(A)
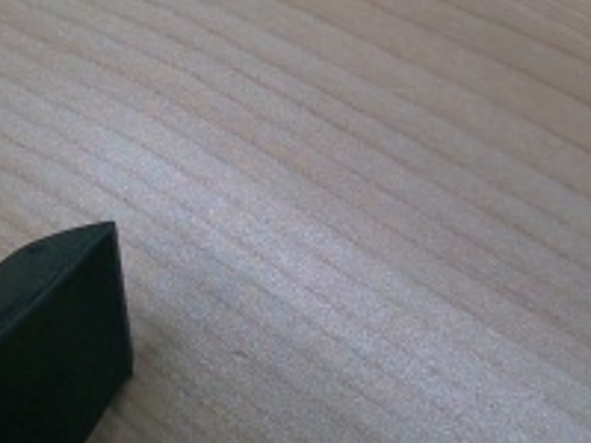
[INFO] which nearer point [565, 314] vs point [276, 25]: point [565, 314]
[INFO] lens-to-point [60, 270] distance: 7.4 centimeters
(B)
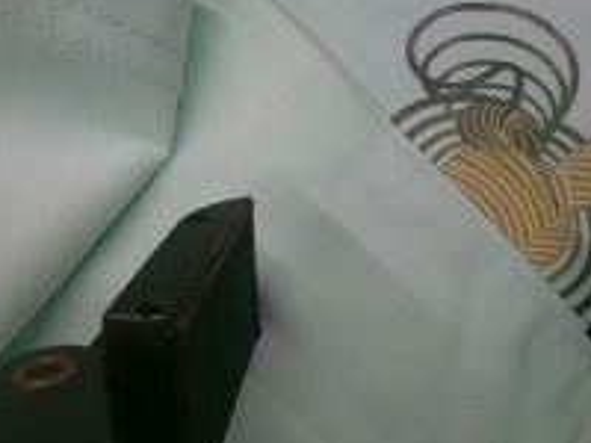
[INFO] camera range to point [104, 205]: 14.0 centimeters
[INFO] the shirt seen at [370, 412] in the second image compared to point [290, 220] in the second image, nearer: the shirt seen at [370, 412] in the second image
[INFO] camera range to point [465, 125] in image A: 12.0 centimeters
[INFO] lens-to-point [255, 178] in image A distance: 11.8 centimeters
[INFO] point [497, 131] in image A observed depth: 11.8 centimeters
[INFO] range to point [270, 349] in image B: 12.1 centimeters
